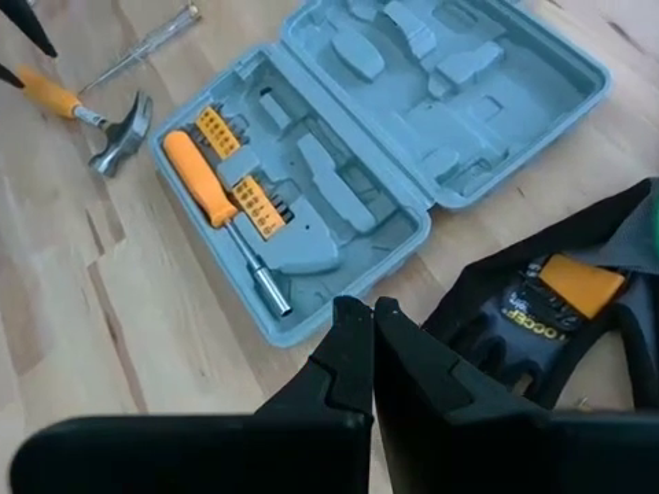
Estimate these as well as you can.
In terms of distance to the camera, which is greater: the tool case seen at column 400, row 151 or the spot at pixel column 595, row 277? Format: JSON Answer: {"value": "tool case seen at column 400, row 151"}
how far between the tool case seen at column 400, row 151 and the black gloves seen at column 563, row 302
(in m) Format: JSON Answer: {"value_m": 0.127}
Say which is nearer to the lens: the spot at pixel column 530, row 276 or the orange screwdriver seen at column 195, row 170. Format: JSON Answer: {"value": "spot at pixel column 530, row 276"}
Depth estimate for the black gloves seen at column 563, row 302, please. (in m) Format: JSON Answer: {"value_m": 0.240}
So how far away from us is the spot at pixel column 273, row 161 in this picture, in m? Format: JSON Answer: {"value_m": 0.312}
Range to the spot at pixel column 467, row 155, in m? Format: JSON Answer: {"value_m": 0.270}
